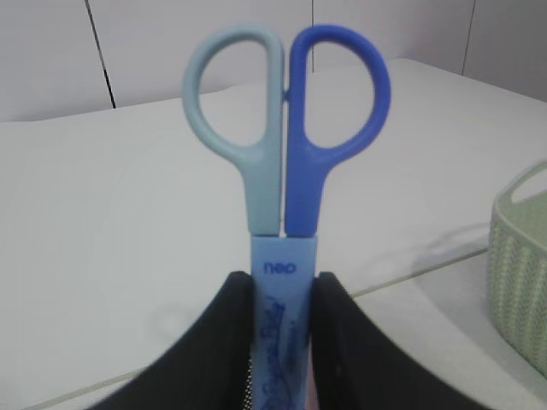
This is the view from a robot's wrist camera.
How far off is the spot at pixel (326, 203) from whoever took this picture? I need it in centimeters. It's roughly 42.7 cm from the lens.
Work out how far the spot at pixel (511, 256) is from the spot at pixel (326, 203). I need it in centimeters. ~20.7 cm
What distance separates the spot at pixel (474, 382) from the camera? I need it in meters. 0.252 m.
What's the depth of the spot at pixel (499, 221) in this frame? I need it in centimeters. 24.2 cm from the camera.
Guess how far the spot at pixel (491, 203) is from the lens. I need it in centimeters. 41.1 cm from the camera.
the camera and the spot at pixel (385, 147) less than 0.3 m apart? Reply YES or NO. NO
